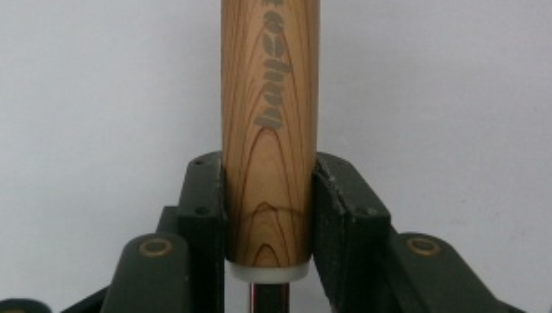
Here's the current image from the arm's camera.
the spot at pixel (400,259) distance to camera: 6.9 cm.
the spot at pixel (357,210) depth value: 7.6 cm.
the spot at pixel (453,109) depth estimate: 14.6 cm.
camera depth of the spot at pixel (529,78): 14.7 cm.
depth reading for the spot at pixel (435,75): 14.8 cm.
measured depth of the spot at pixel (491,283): 13.6 cm.
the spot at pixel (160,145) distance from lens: 14.7 cm.
